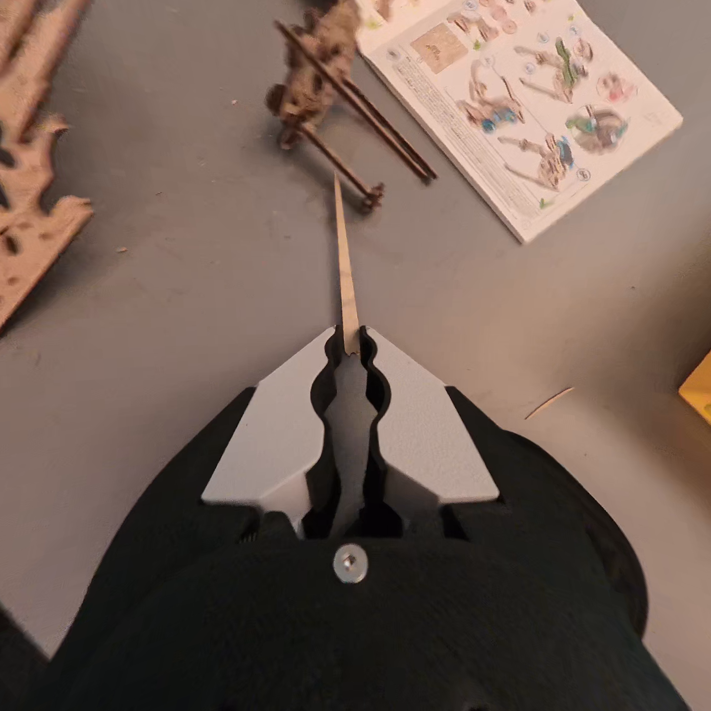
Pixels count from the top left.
**How far off is the spot at pixel [328, 341] from whoever took this picture in mm? Answer in a sentence.**
The depth at the spot at pixel [328, 341] is 121 millimeters.

**What's the depth to the half-built model at [319, 77] in mm? Answer in a sentence.**
The half-built model at [319, 77] has a depth from the camera of 142 millimeters.

**Estimate the distance from the camera to the spot at pixel [554, 378]. Use mm. Answer in a sentence.**
The spot at pixel [554, 378] has a depth from the camera of 166 millimeters.

**closer to camera: the spot at pixel [148, 607] or the spot at pixel [429, 132]? Answer in a sentence.**
Measured from the camera, the closer of the spot at pixel [148, 607] and the spot at pixel [429, 132] is the spot at pixel [148, 607].

**Range to the spot at pixel [481, 260] in mm? Answer in a sentence.**
The spot at pixel [481, 260] sits 173 millimeters from the camera.

**Work out how far the spot at pixel [637, 112] is from the camera's viewpoint. Use mm. Answer in a sentence.**
Along the camera's viewing axis, the spot at pixel [637, 112] is 190 millimeters out.

